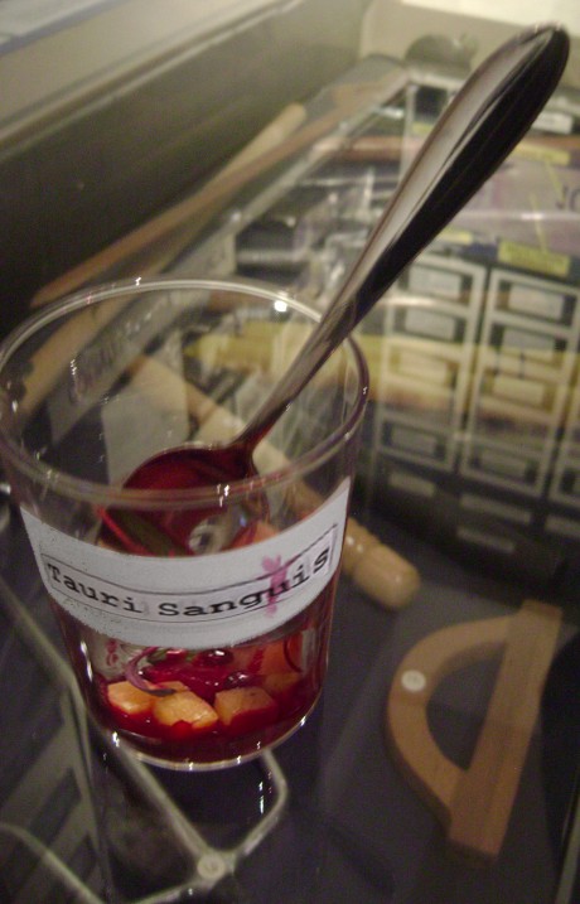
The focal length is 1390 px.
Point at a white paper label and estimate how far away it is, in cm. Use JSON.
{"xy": [192, 581], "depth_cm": 26.1}
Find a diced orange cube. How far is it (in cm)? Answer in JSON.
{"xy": [184, 710], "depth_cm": 28.9}
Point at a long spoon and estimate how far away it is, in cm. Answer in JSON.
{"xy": [399, 230], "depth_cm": 27.8}
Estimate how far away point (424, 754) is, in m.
0.301
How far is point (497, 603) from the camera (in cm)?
34.1
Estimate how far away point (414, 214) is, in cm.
27.6
